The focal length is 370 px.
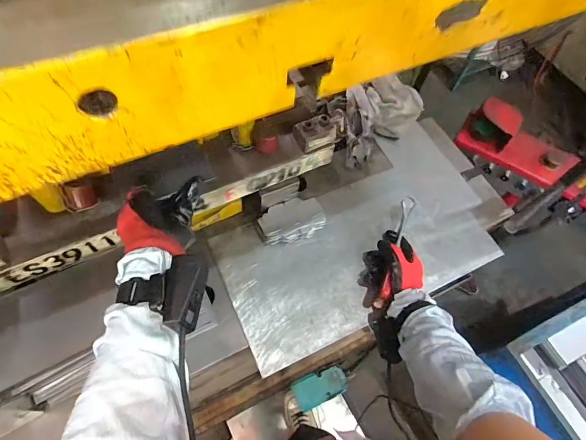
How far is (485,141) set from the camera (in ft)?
3.92

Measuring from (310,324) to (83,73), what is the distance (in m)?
0.51

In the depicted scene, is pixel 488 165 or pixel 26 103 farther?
pixel 488 165

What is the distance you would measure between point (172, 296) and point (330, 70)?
23.8cm

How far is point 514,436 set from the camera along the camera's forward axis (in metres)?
0.33

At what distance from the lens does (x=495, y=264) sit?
178.5 cm

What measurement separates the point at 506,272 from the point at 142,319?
1.84 metres

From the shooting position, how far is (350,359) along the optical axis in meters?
1.33

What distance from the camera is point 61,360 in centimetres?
51.1

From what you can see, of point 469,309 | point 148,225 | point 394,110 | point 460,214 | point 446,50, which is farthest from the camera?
point 469,309

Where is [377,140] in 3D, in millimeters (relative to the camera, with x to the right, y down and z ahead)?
(186, -176, 815)

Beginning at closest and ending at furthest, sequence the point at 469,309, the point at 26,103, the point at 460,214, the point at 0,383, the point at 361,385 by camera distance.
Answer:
the point at 26,103
the point at 0,383
the point at 460,214
the point at 361,385
the point at 469,309

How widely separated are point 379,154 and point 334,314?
0.37 m

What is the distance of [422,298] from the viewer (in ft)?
1.81

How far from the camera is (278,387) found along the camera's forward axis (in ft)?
4.23

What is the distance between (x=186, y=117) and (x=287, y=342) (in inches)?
17.35

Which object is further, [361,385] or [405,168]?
[361,385]

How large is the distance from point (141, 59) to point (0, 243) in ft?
1.43

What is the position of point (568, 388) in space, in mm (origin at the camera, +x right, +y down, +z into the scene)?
(944, 578, 1266)

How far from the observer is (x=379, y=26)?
0.934 feet

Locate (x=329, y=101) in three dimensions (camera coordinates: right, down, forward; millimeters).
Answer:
(81, -266, 833)

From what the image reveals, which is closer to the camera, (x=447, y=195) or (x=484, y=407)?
(x=484, y=407)

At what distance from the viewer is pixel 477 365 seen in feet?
1.37
